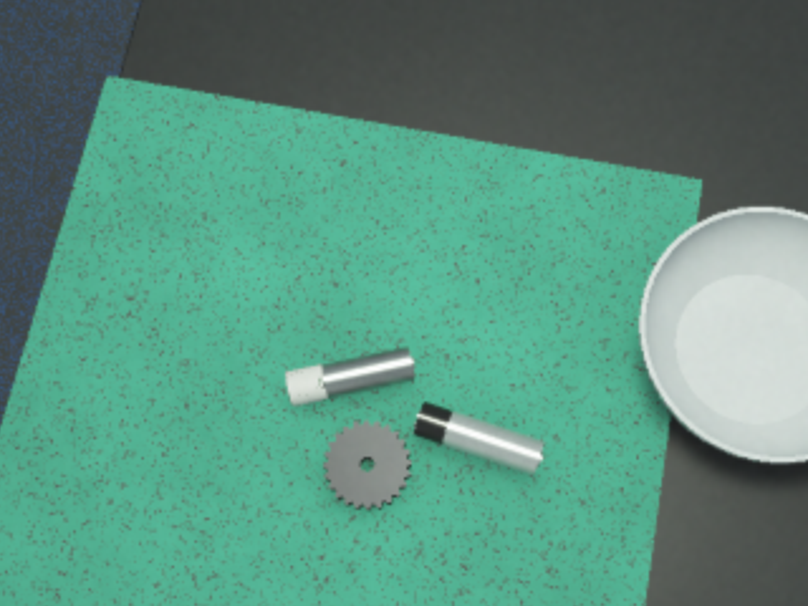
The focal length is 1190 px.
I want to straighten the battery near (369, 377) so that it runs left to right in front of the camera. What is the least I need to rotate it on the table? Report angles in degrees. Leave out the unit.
12

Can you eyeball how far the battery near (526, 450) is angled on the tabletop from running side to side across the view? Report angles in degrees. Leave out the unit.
19

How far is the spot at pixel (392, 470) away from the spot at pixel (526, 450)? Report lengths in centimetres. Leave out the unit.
7

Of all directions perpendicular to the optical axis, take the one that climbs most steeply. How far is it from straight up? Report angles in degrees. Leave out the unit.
75

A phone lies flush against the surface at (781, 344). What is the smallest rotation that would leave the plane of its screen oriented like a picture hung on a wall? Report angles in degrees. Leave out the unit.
90

